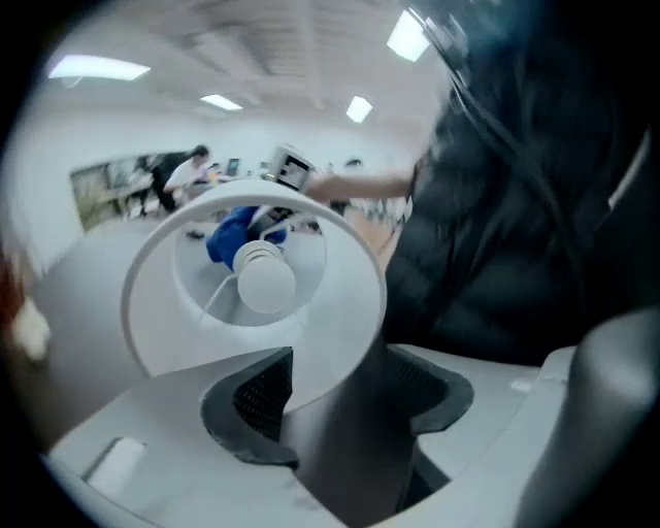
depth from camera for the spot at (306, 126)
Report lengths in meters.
3.46

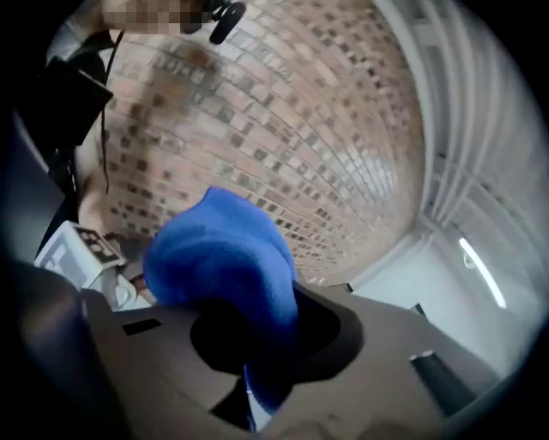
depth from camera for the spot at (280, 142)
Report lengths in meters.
0.46

